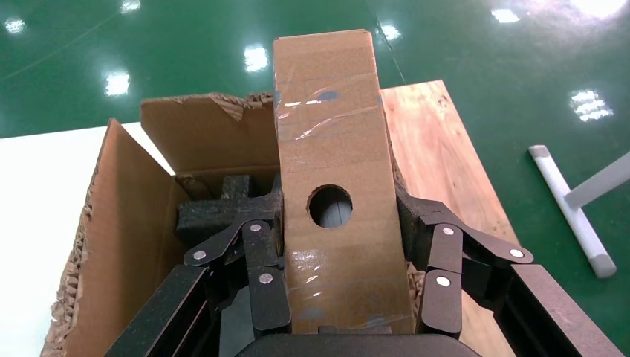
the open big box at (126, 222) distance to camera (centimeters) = 37
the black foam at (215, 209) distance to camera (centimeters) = 46
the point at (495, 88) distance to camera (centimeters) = 157
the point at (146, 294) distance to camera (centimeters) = 40
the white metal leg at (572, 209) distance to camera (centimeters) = 129
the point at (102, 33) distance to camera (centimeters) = 171
